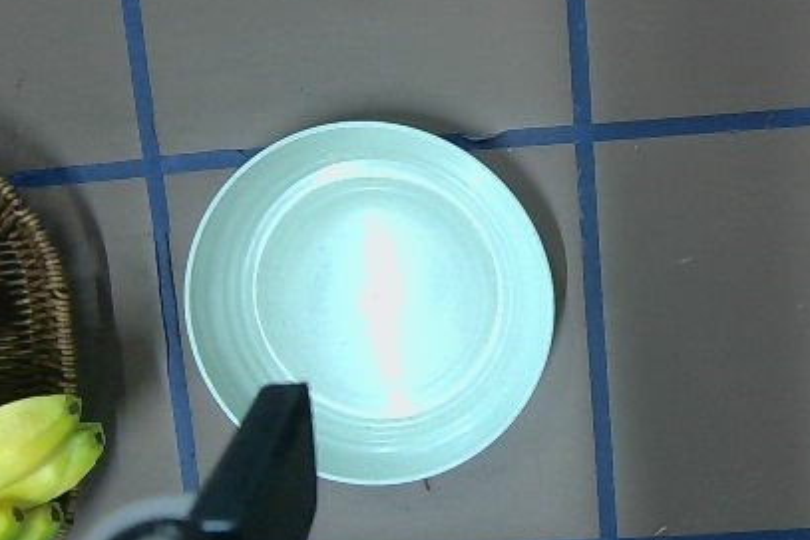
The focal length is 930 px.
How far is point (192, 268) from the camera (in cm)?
49.8
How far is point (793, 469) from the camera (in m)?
0.520
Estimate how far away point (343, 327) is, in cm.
51.6
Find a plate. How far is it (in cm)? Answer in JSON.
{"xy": [369, 295], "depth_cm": 51.3}
